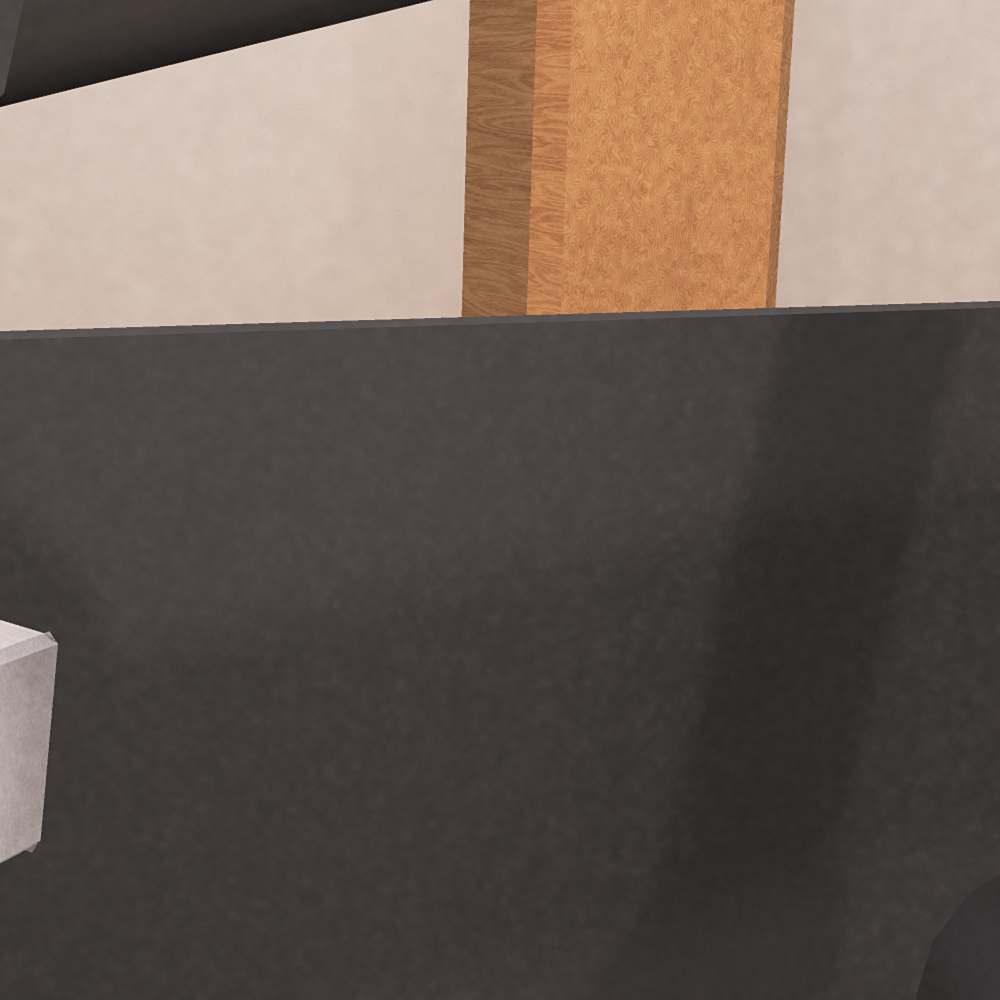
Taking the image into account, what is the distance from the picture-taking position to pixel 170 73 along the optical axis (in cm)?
328.1

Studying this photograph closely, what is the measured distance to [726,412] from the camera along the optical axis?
73.8 cm

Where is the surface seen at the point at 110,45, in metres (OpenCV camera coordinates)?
(-0.084, -0.099, 0.400)

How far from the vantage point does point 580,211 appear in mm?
2070

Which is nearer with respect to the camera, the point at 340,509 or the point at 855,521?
the point at 340,509

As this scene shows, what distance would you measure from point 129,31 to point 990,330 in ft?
1.59

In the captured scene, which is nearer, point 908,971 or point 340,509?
point 340,509

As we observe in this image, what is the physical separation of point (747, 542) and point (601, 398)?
0.313ft

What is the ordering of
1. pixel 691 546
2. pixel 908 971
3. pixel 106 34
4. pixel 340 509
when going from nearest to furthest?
pixel 106 34 < pixel 340 509 < pixel 691 546 < pixel 908 971

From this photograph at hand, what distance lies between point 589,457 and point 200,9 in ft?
1.12

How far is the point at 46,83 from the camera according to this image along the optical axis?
40.6 cm

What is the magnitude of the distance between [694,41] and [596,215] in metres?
0.23

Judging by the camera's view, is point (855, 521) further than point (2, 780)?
Yes

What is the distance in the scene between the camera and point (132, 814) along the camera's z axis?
0.67 metres

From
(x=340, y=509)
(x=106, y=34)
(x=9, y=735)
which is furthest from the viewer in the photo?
(x=340, y=509)

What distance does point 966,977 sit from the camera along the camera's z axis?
610 millimetres

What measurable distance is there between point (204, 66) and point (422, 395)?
9.010 ft

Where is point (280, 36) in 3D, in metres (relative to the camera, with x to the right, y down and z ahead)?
(-0.051, -0.107, 0.426)

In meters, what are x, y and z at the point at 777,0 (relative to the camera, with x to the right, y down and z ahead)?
(0.319, -0.575, 2.120)

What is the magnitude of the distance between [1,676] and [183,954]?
0.30 m

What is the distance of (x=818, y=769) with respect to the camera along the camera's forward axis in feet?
2.62

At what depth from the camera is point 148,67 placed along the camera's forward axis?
41.7 cm

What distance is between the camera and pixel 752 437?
0.75m
